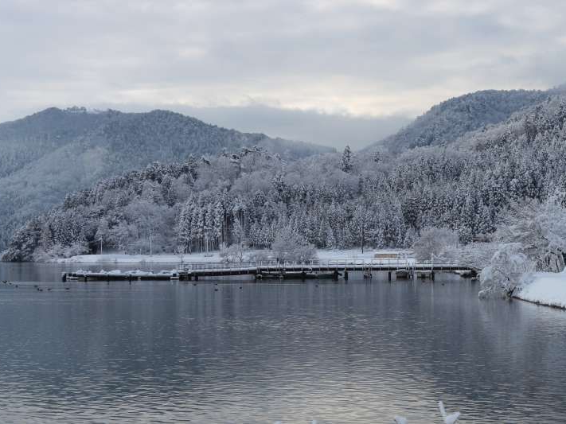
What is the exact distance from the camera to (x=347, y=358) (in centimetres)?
4148

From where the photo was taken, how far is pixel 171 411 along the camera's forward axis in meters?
29.8

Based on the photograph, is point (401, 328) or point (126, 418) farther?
point (401, 328)

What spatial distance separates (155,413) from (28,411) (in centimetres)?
532

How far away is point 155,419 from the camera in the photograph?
2853 cm

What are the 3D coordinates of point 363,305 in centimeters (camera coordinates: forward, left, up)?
(7321, -798, -933)

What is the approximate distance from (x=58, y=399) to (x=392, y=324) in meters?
31.4

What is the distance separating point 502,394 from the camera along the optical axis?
32432 millimetres

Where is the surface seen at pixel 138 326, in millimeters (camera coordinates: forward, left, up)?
(57282, 11257, -8911)

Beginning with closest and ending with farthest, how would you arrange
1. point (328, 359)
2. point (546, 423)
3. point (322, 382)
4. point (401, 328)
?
point (546, 423) < point (322, 382) < point (328, 359) < point (401, 328)

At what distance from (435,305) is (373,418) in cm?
4572

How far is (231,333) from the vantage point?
52.4 m

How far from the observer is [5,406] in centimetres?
3080

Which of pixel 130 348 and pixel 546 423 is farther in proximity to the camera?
pixel 130 348

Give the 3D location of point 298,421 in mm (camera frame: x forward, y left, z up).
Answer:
(28173, -578, -7998)

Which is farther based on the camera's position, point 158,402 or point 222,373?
point 222,373

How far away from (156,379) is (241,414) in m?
8.14

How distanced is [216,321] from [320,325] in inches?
353

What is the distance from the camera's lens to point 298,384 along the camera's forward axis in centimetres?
3441

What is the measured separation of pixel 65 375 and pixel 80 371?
1099 millimetres

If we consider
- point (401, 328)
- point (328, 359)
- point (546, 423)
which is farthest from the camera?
point (401, 328)

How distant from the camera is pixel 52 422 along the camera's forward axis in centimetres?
2844

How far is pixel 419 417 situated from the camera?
2865cm
